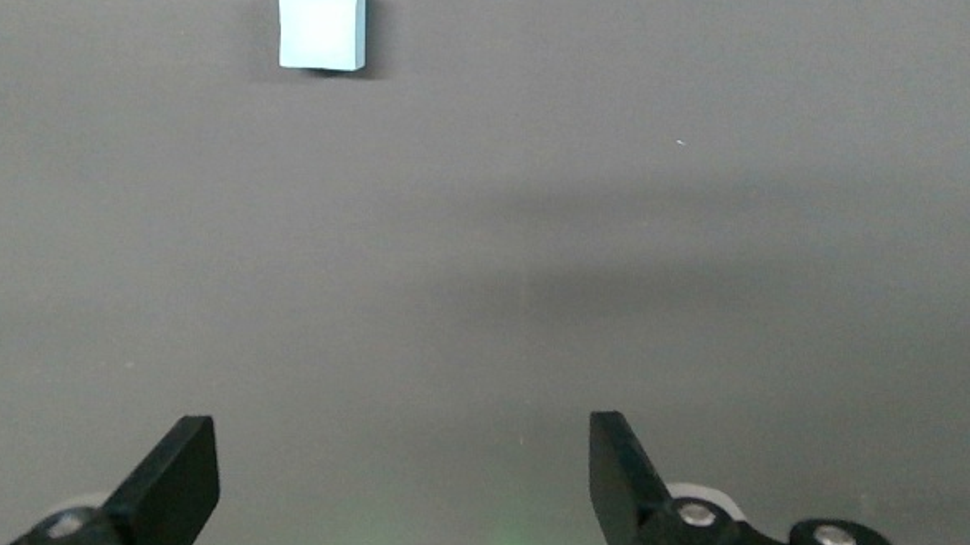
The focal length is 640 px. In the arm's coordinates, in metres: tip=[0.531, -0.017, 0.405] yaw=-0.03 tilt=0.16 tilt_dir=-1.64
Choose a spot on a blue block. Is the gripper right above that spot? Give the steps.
Blue block: pixel (321, 28)
Where the gripper would land: (436, 171)
Gap right in the image ≈ -0.082 m
Gap up in the image ≈ 0.121 m
Image right, in the arm's axes = (cos(yaw), sin(yaw)) = (cos(-0.03), sin(-0.03)) = (1.000, -0.030)
Image up, in the arm's axes = (-sin(yaw), cos(yaw)) = (0.030, 1.000)
Move = gap right × image right + gap up × image up = -0.082 × (1.000, -0.030) + 0.121 × (0.030, 1.000) = (-0.078, 0.123) m
New position = tip + move = (0.531, -0.017) + (-0.078, 0.123) = (0.453, 0.106) m
Distance to move = √((-0.078)² + 0.123²) = 0.146 m
Lined up (within 0.02 m)? 0.146 ≥ 0.02, so no
